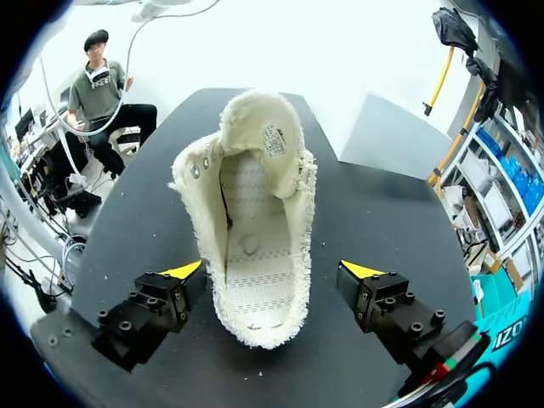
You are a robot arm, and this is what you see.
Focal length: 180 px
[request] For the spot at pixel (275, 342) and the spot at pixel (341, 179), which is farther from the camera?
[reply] The spot at pixel (341, 179)
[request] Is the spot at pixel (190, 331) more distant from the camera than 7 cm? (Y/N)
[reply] Y
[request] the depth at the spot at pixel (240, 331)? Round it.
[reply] 10 cm
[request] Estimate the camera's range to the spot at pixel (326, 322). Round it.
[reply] 14 cm
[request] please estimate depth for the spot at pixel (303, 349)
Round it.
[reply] 12 cm
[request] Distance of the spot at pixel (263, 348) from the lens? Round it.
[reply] 12 cm
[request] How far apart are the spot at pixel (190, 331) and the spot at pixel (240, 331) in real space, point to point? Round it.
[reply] 6 cm
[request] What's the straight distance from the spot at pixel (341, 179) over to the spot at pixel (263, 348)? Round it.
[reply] 26 cm
